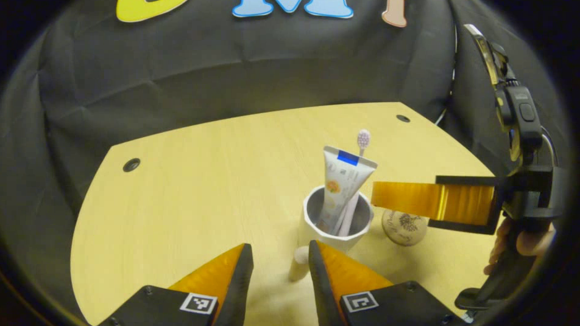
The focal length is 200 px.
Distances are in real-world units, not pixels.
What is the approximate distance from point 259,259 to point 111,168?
1.766 ft

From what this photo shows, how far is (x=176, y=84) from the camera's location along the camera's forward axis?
532 mm

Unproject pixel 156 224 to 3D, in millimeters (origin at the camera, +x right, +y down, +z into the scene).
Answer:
(-256, 134, 294)

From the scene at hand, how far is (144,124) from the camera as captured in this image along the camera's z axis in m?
0.573

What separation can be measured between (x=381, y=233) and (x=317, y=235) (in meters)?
0.181

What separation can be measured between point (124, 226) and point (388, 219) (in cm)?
53.1

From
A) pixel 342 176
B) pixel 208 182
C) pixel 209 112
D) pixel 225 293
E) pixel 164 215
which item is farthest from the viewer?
pixel 209 112

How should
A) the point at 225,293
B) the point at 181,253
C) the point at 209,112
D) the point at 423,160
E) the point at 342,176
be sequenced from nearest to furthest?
the point at 225,293
the point at 342,176
the point at 181,253
the point at 423,160
the point at 209,112

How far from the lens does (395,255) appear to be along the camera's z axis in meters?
0.261

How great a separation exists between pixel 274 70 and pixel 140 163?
0.551 meters

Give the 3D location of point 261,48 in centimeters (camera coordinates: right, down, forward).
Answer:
(-8.8, -43.6, 54.2)

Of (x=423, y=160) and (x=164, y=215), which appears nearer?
(x=164, y=215)

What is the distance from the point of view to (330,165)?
0.179 metres

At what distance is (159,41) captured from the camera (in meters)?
0.400

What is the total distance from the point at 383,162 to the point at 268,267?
0.390 metres

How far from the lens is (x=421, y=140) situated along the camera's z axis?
0.567m

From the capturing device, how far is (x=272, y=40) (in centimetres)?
53.2

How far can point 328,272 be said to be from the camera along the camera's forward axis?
10.1 cm

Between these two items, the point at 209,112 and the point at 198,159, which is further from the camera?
the point at 209,112

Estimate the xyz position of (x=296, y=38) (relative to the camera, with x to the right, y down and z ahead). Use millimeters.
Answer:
(30, -491, 544)

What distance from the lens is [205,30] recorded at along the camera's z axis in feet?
1.438

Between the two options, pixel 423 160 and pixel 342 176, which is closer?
pixel 342 176

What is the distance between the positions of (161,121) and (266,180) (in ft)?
1.693
